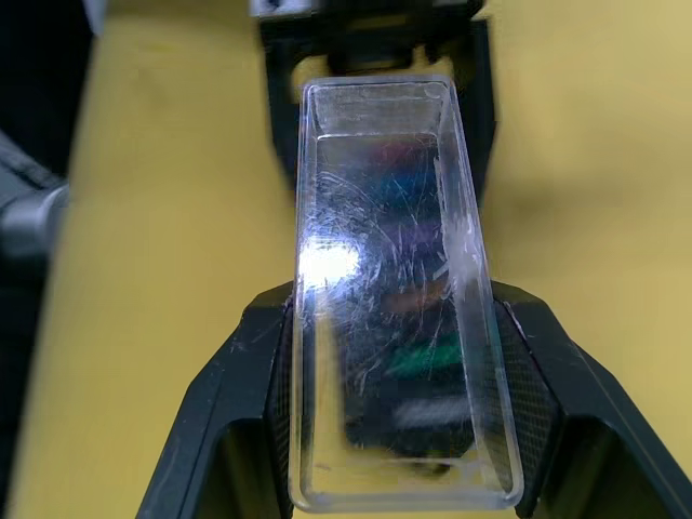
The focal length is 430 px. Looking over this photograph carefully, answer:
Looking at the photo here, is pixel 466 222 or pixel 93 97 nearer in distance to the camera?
pixel 466 222

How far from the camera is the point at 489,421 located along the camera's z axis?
0.078 m

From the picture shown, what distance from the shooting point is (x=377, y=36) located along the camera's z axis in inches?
5.59

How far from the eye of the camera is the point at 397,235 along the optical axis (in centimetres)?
9.8

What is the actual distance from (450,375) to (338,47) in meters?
0.116

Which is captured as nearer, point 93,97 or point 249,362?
point 249,362

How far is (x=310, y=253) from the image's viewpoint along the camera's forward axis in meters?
0.096

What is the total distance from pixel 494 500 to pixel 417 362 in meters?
0.027

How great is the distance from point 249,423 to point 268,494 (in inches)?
0.66

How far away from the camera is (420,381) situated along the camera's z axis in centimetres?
8.4

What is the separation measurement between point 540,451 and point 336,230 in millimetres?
59

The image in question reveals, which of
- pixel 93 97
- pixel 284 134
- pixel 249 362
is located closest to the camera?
pixel 249 362

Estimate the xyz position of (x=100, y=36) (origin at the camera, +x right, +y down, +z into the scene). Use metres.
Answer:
(-0.121, -0.109, 0.206)

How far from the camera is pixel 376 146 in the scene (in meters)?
0.113

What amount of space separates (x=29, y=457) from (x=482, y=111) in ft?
0.611

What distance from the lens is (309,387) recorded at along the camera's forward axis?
8.5cm

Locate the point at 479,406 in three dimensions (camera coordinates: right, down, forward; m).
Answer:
(0.026, 0.028, 0.082)

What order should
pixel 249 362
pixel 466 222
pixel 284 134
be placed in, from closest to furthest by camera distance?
pixel 249 362 < pixel 466 222 < pixel 284 134

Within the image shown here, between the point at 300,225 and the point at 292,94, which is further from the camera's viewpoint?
the point at 292,94

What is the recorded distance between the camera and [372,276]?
94 mm

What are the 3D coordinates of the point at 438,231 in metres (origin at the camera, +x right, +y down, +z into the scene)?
(0.021, -0.006, 0.099)

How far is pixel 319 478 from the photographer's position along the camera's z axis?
0.257 ft

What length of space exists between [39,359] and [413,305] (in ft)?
0.467
